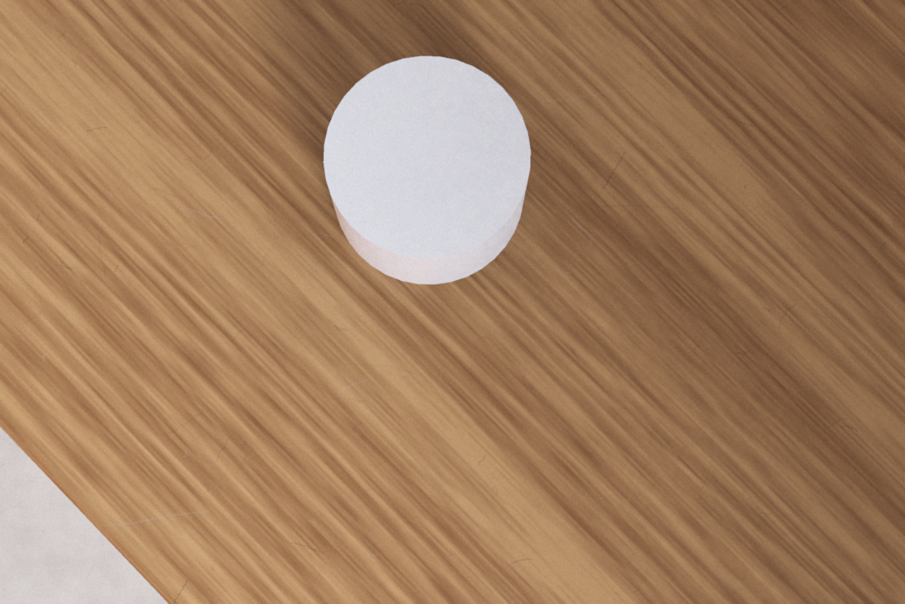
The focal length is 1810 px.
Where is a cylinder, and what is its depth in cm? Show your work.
Location: (427, 168)
Edges: (402, 280), (446, 58)
Apparent size = sqrt((446 - 402)^2 + (280 - 58)^2) = 226 px
Physical size ≈ 6.4 cm
Distance from the camera = focal length * physical size / apparent size = 1810 * 6.4 / 226 = 51.3 cm
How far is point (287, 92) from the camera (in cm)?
52.0
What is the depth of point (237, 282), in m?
0.511
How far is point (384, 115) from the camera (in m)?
0.475
